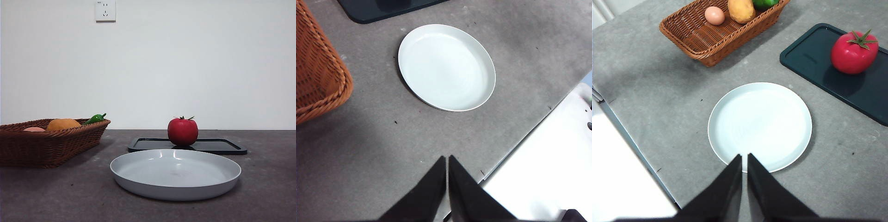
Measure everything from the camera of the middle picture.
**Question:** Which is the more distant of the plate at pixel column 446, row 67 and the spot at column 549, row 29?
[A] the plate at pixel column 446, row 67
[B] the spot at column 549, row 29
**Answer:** B

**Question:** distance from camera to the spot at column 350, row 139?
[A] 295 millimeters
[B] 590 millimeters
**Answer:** A

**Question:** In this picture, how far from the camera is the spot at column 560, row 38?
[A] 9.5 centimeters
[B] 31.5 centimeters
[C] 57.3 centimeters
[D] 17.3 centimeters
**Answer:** C

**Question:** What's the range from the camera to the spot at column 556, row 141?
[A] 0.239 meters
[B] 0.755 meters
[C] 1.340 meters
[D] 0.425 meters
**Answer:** D

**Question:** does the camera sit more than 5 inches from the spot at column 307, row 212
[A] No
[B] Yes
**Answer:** B

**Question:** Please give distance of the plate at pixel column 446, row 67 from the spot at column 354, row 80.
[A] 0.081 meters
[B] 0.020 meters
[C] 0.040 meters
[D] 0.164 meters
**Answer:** D

